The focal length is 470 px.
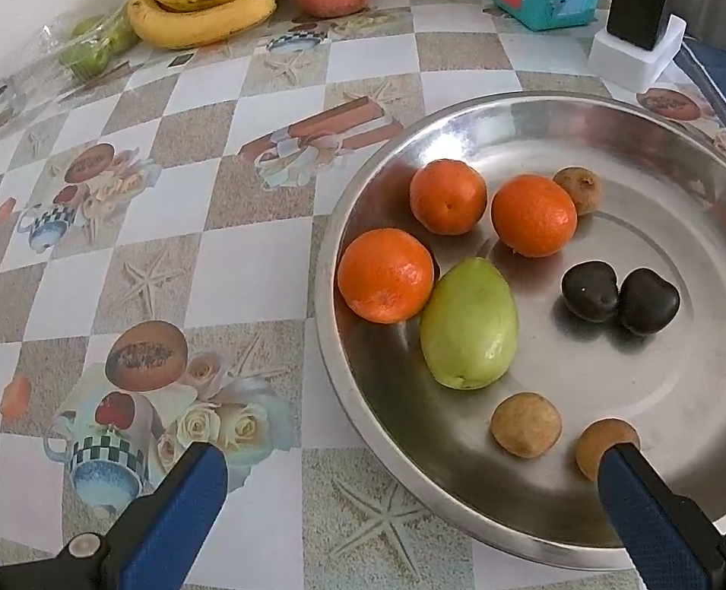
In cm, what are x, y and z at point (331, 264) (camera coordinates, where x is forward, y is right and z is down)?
(19.3, -1.3, -1.3)

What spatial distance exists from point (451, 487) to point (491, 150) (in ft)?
0.586

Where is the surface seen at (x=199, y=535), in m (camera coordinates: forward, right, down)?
(0.091, -0.038, 0.054)

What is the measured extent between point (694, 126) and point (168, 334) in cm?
36.0

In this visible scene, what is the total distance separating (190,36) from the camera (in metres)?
0.373

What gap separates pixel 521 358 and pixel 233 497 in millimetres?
139

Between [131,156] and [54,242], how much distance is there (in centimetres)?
8.7

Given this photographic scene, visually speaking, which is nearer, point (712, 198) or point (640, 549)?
point (640, 549)

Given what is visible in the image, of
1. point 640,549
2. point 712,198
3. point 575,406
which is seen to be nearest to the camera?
point 640,549

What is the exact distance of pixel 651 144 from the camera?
217 mm

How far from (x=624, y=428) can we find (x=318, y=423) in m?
0.125

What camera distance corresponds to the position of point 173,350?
0.224 meters

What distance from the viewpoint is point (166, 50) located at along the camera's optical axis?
0.401 meters

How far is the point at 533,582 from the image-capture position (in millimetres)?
145

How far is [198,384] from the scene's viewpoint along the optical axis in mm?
211

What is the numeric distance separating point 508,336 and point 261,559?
135 mm

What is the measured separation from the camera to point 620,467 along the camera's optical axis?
8.9 centimetres

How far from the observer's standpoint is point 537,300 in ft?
0.673

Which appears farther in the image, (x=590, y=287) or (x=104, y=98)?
(x=104, y=98)

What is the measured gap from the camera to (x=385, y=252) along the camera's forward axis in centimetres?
17.4

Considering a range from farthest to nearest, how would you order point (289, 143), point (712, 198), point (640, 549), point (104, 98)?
point (104, 98) → point (289, 143) → point (712, 198) → point (640, 549)

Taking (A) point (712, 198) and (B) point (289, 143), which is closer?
(A) point (712, 198)

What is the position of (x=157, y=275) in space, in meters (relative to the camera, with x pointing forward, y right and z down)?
(0.251, -0.119, -0.012)
